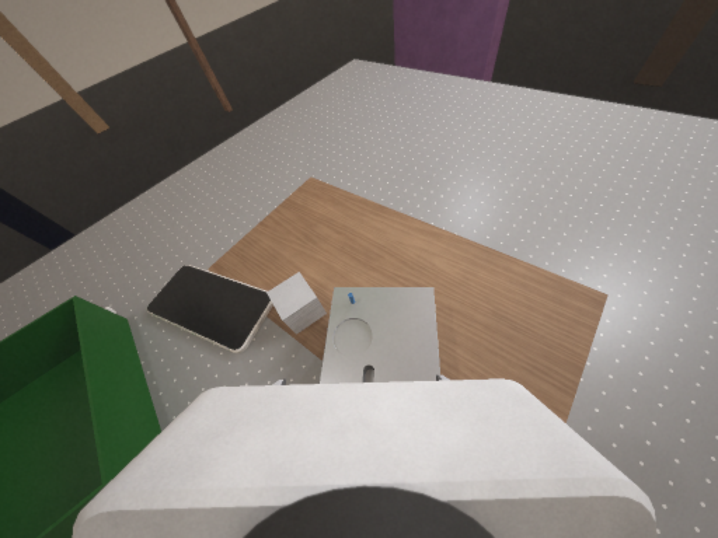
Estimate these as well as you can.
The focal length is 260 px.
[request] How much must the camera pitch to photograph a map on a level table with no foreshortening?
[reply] about 34 deg
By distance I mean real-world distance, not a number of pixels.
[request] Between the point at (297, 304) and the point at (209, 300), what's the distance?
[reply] about 134 millimeters
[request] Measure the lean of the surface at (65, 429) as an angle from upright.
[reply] about 90 deg
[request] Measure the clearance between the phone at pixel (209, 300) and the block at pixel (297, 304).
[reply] about 11 millimeters
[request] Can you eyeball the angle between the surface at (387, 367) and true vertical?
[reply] about 90 deg
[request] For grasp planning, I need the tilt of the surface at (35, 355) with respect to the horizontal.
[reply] about 90 deg
